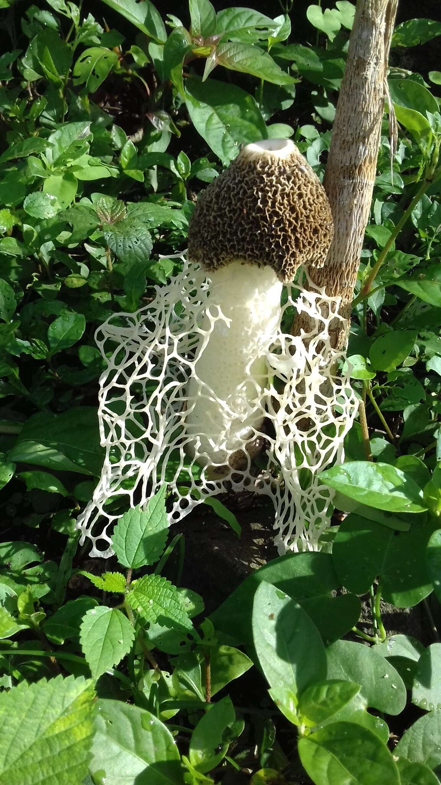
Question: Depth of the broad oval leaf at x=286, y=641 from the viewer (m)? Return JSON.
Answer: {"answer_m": 0.251}

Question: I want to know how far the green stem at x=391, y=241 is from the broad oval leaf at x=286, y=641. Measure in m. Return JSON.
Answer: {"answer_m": 0.172}

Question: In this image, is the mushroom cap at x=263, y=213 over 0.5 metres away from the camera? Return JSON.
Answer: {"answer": false}

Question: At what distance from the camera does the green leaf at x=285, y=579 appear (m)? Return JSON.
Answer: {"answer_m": 0.279}

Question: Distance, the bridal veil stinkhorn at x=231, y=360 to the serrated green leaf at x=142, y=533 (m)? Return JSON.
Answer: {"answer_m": 0.087}

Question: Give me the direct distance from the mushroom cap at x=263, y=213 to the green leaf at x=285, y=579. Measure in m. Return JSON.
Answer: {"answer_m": 0.130}

